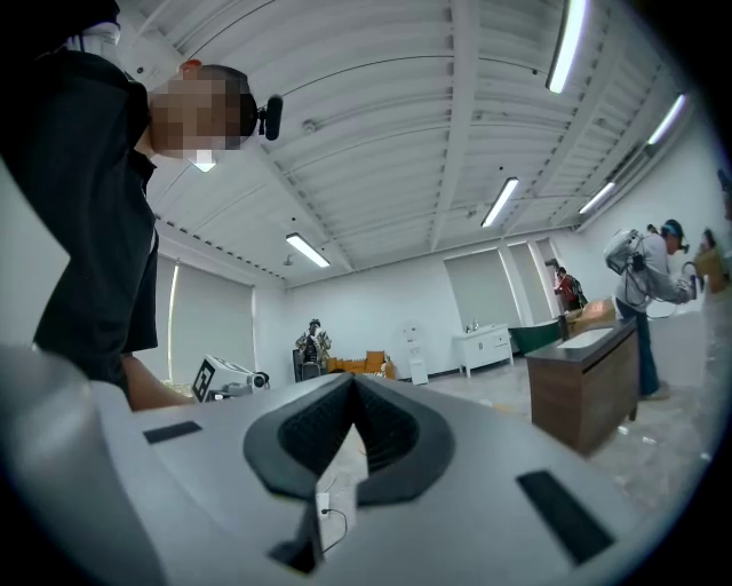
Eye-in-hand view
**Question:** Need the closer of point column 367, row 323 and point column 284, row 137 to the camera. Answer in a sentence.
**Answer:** Of point column 367, row 323 and point column 284, row 137, nearest the camera position is point column 284, row 137.

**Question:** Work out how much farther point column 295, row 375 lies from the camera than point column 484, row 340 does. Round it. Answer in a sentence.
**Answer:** Taking point column 484, row 340 as the reference, point column 295, row 375 is farther away by 1.0 meters.

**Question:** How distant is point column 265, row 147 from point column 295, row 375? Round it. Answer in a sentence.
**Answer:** From point column 295, row 375 to point column 265, row 147 it is 4.3 meters.

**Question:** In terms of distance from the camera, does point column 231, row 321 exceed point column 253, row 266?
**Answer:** No.

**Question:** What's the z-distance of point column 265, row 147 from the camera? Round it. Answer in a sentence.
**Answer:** The scene depth at point column 265, row 147 is 1.3 meters.

